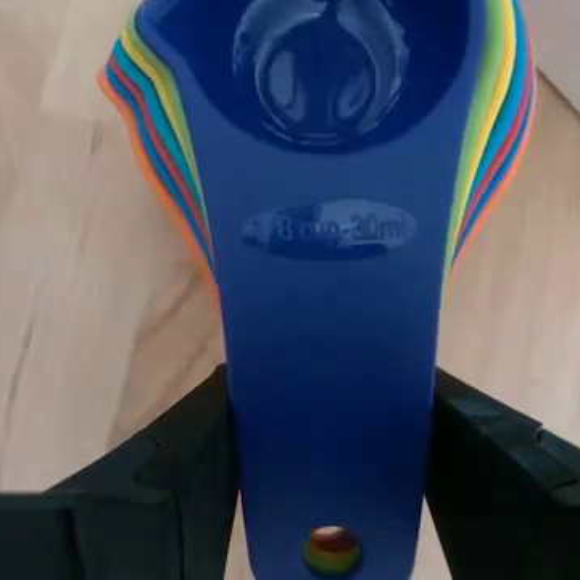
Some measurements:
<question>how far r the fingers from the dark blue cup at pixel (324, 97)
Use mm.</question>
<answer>Estimated at 58 millimetres.</answer>
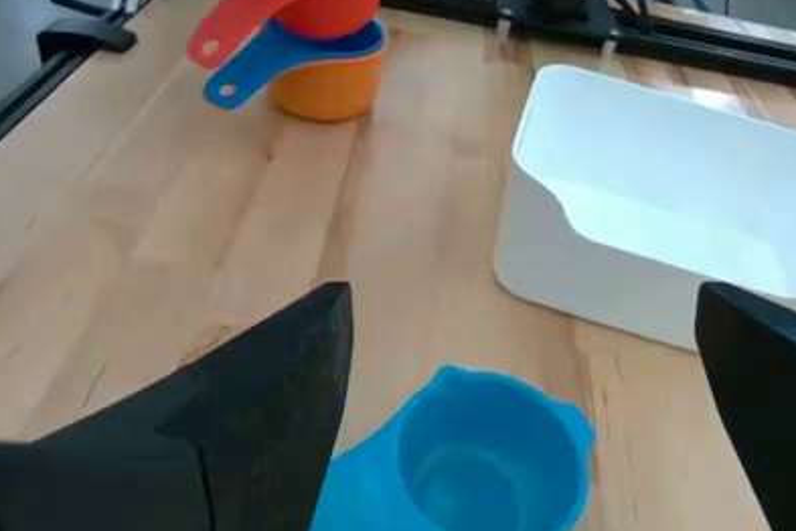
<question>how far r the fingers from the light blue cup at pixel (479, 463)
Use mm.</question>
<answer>Estimated at 189 millimetres.</answer>
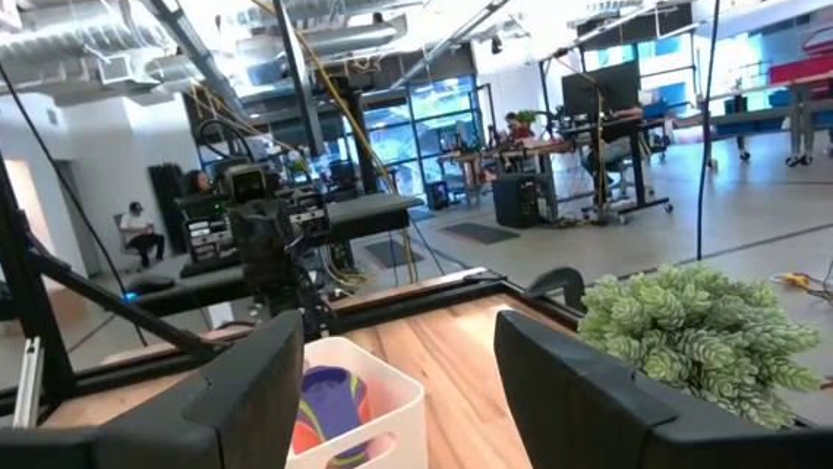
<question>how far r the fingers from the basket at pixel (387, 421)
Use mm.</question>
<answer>Estimated at 271 millimetres.</answer>
